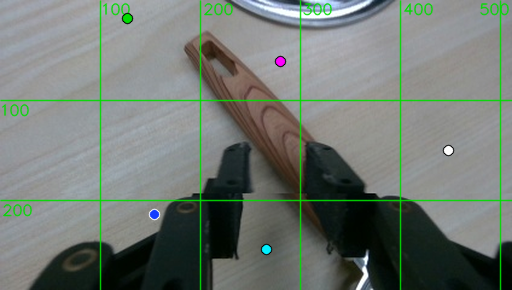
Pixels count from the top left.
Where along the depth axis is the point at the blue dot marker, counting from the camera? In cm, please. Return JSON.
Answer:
{"estimate_cm": 14.0}
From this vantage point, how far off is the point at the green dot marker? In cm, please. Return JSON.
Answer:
{"estimate_cm": 14.5}
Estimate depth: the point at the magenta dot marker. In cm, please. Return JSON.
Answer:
{"estimate_cm": 15.5}
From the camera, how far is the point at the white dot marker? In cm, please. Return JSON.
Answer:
{"estimate_cm": 15.8}
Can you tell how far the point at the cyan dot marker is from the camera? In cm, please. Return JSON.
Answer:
{"estimate_cm": 14.0}
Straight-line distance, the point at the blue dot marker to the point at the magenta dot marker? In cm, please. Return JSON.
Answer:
{"estimate_cm": 11.2}
